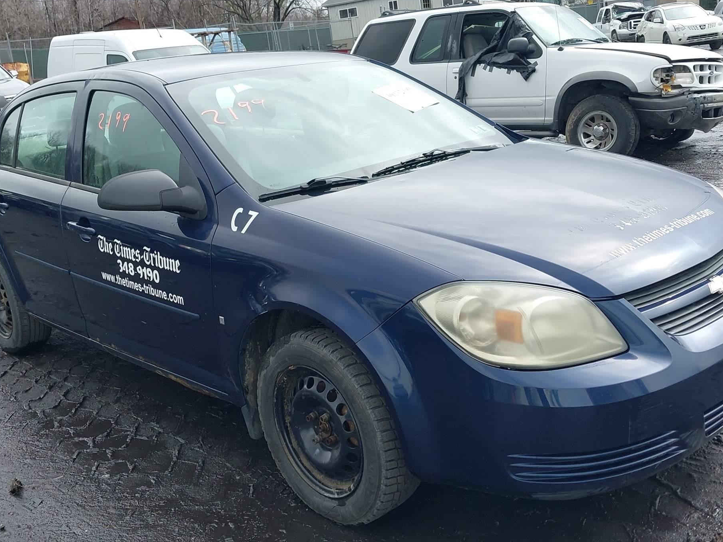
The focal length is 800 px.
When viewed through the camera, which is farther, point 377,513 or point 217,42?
point 217,42

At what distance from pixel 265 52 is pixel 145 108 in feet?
3.35

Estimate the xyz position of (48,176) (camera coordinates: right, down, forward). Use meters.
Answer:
(-1.63, -0.49, 4.13)

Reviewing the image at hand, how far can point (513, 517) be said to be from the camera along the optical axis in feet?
9.48

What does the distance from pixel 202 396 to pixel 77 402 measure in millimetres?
710

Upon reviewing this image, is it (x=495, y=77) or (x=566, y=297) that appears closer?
(x=566, y=297)

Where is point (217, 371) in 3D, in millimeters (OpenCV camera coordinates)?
(-586, 407, 3254)

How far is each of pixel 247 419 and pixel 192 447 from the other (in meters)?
0.54

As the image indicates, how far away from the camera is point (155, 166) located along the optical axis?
3.48m

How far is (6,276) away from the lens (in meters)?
4.66

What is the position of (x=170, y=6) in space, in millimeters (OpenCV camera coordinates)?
(-16859, -23336, 69706)

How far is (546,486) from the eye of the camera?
2425mm

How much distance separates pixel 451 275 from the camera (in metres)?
2.47

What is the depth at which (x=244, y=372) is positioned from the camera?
10.3 feet

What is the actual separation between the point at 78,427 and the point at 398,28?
23.8ft

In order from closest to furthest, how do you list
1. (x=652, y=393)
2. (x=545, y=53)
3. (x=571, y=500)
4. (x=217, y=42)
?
(x=652, y=393) → (x=571, y=500) → (x=545, y=53) → (x=217, y=42)

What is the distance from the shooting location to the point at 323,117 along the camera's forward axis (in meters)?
3.61

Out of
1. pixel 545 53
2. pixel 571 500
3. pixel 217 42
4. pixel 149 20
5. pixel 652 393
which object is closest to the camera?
pixel 652 393

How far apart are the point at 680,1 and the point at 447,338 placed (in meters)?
56.0

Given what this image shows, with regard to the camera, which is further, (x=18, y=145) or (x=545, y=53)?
(x=545, y=53)

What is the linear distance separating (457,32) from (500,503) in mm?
7356

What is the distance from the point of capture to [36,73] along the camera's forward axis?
3860 cm

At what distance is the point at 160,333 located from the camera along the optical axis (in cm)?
349
